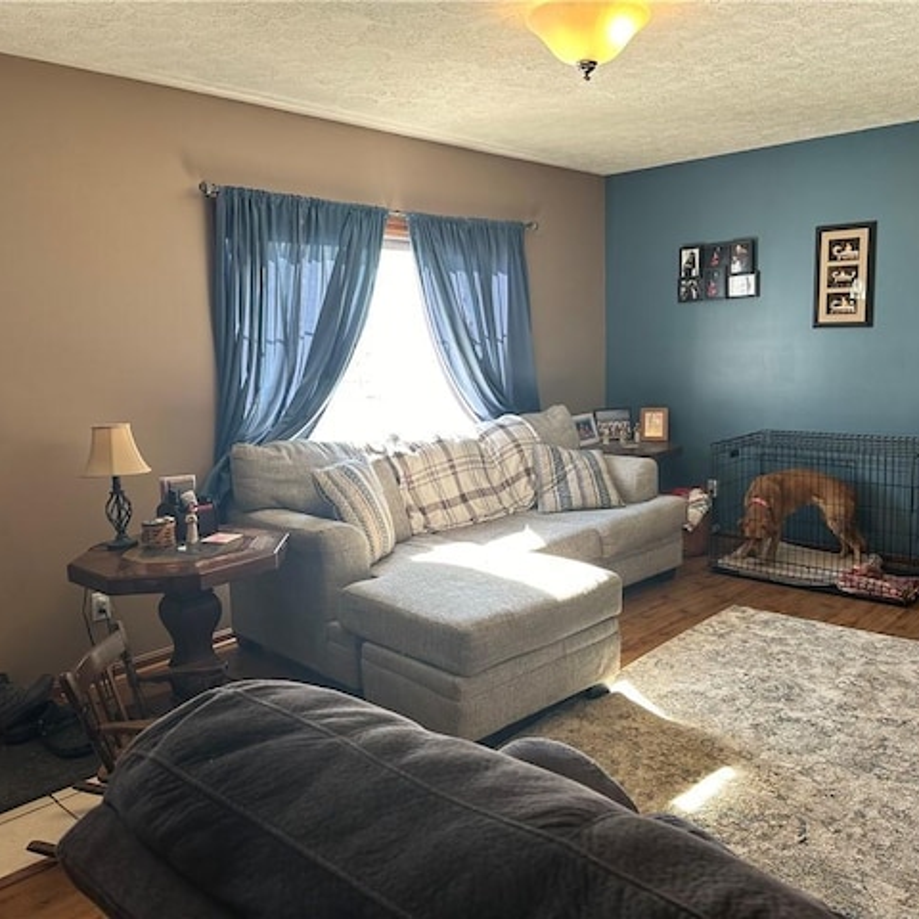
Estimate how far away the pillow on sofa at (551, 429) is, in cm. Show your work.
Edge pixels: (523, 418), (574, 418)
True size ≈ 30.3 cm
Size in pixels = 574 − 523 = 51 px
Focal length ≈ 860 px
Depth = focal length × true size / size in pixels = 860 × 30.3 / 51 = 510.9 cm
